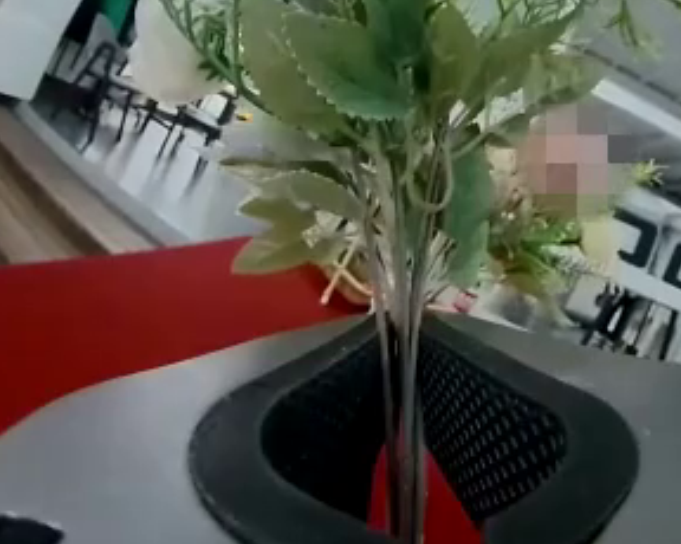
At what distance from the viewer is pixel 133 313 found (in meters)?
0.340

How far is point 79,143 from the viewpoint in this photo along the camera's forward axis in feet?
6.687

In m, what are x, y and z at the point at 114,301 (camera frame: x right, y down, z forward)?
(-0.215, 0.040, 0.337)

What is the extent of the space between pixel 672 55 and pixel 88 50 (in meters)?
3.316

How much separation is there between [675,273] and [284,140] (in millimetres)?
1314

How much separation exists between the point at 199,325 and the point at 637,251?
112.1cm

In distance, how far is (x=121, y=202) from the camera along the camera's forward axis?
1787mm

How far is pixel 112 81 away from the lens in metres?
2.168

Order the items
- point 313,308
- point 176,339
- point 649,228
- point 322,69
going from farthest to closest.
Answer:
point 649,228, point 313,308, point 176,339, point 322,69

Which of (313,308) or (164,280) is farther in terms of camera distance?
(313,308)

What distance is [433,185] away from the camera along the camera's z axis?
9.9 cm

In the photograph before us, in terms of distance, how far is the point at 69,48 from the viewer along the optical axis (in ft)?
6.607

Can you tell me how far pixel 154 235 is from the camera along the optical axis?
1.682m

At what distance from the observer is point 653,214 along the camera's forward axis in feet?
2.751

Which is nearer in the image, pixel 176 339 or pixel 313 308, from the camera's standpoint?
pixel 176 339

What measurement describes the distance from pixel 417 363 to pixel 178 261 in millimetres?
429

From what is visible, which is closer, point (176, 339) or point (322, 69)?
point (322, 69)

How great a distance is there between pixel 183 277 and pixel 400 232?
394 millimetres

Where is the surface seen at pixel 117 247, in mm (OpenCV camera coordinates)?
(-934, -51, 1441)

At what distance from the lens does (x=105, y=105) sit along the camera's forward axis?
2357 millimetres

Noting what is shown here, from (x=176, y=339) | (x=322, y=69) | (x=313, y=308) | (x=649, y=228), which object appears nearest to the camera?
(x=322, y=69)

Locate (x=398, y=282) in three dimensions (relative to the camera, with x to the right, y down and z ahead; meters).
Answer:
(0.017, 0.003, 0.107)

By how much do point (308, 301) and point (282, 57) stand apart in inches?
18.39
